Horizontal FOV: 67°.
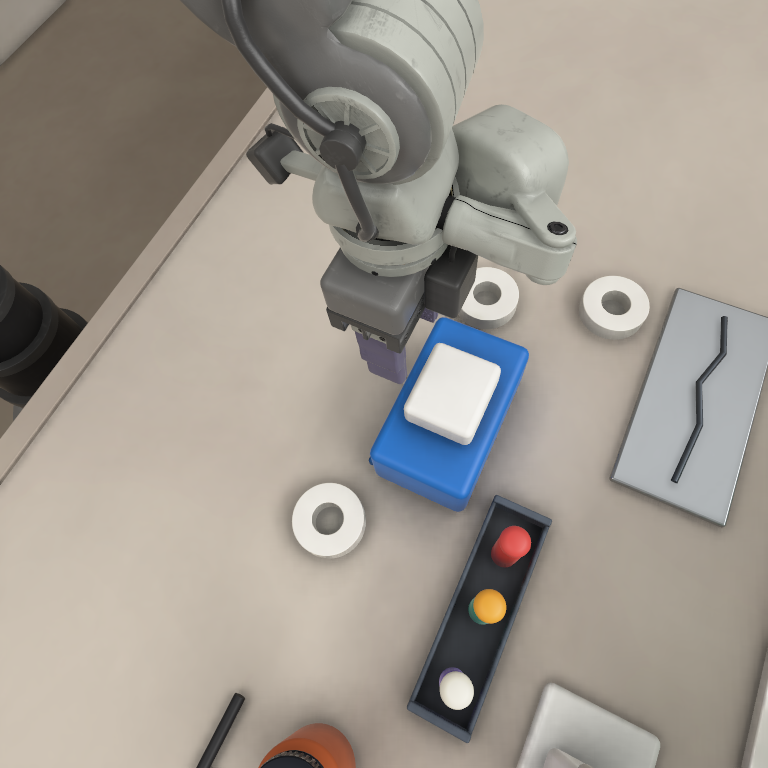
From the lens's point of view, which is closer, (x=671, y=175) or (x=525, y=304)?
(x=525, y=304)

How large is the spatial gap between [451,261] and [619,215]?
0.401 m

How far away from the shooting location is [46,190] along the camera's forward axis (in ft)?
5.632

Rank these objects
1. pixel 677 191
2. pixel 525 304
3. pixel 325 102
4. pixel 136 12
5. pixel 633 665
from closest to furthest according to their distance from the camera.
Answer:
pixel 325 102 < pixel 633 665 < pixel 525 304 < pixel 677 191 < pixel 136 12

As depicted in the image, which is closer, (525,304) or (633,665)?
(633,665)

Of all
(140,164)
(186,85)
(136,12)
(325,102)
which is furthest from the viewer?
(136,12)

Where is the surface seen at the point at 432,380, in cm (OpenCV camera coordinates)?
(4.0, -0.3, 47.0)

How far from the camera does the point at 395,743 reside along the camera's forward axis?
0.451 meters

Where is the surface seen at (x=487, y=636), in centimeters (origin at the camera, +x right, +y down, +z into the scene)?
(8.5, 20.8, 47.4)

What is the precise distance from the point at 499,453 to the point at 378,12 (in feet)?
1.339

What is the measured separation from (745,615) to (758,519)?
82 mm

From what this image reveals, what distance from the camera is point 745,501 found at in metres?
0.504

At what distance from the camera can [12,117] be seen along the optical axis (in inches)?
73.03

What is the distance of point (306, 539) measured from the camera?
1.643 ft

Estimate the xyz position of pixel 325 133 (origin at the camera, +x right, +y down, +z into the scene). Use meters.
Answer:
(-0.021, -0.091, 0.210)

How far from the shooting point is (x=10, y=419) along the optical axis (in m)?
1.420

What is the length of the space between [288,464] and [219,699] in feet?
0.662

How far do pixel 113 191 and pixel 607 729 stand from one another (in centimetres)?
178.9

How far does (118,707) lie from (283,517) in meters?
0.199

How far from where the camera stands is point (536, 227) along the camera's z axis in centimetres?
26.8

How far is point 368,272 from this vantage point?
1.017ft

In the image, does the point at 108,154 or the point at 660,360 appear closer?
the point at 660,360

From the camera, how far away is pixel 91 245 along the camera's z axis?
162.0cm
